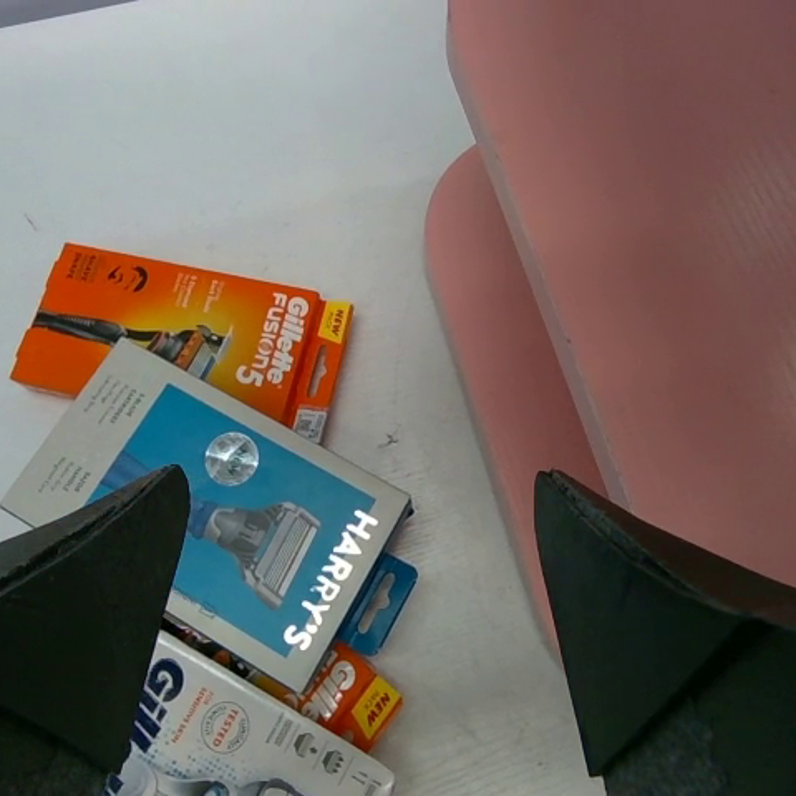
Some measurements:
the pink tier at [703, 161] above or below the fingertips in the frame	above
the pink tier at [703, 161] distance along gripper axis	14.5 centimeters
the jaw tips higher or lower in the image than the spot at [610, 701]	higher
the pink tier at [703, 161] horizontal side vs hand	right
